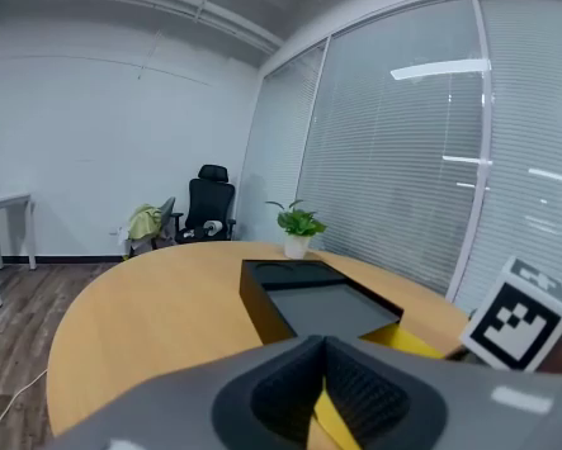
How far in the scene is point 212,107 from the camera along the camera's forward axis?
81.95 inches

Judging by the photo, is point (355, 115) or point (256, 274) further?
point (355, 115)

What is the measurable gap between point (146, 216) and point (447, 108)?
213.6 centimetres

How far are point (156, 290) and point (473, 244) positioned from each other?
0.972 metres

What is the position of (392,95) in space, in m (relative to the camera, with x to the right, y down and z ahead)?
(0.541, -0.687, 0.785)

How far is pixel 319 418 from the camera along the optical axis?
139 millimetres

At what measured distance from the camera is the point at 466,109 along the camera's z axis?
0.500 meters

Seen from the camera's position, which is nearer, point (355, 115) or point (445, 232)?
point (445, 232)

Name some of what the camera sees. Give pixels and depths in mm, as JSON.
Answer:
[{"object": "potted plant", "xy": [298, 227], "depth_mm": 706}, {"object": "office chair", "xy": [208, 203], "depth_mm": 2142}]

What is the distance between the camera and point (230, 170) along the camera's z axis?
2.357 m

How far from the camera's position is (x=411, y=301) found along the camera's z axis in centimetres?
45.3

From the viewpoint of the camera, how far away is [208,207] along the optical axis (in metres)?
2.141

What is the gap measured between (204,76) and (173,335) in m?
2.646

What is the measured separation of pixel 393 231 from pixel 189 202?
206.6 centimetres

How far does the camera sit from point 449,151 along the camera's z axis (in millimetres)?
571

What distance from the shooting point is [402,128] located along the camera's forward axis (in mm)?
745

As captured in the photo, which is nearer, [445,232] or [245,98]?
[445,232]

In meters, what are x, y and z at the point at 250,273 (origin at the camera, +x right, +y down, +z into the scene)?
(-0.053, 0.082, 0.323)
